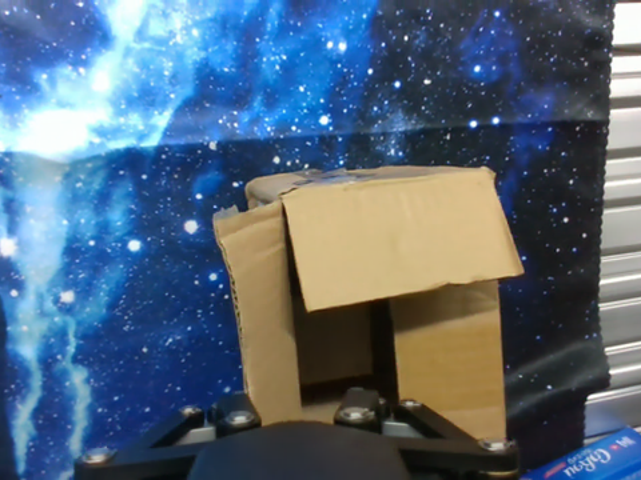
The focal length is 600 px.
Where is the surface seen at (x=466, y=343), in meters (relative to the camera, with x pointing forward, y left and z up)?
(0.318, -0.074, -0.052)

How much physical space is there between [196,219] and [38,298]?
11.1 cm

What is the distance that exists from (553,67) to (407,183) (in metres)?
0.230

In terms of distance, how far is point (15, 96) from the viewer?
1.223ft

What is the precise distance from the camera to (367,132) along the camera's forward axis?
0.428 meters

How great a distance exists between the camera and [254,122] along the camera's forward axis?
0.408 meters

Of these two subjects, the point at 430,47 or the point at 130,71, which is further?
the point at 430,47

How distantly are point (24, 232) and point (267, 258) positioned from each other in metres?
0.194

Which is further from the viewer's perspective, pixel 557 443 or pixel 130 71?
pixel 557 443

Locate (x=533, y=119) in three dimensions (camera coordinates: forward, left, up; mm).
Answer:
(456, -155, 89)

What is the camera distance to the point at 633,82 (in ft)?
1.550

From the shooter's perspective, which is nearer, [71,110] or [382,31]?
[71,110]

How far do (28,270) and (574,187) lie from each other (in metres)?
0.390

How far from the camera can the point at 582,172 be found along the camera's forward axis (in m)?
0.474

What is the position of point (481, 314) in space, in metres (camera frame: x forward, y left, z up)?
(0.316, -0.081, -0.037)

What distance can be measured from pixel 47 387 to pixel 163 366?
7.4 centimetres

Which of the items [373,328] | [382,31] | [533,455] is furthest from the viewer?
[533,455]

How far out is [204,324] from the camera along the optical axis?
0.421 metres

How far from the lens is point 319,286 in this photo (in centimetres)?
26.7

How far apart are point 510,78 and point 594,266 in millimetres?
163

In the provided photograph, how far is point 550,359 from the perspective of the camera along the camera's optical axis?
0.489 meters

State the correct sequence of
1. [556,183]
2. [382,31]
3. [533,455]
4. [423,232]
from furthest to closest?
[533,455] → [556,183] → [382,31] → [423,232]

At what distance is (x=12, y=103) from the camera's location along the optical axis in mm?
373
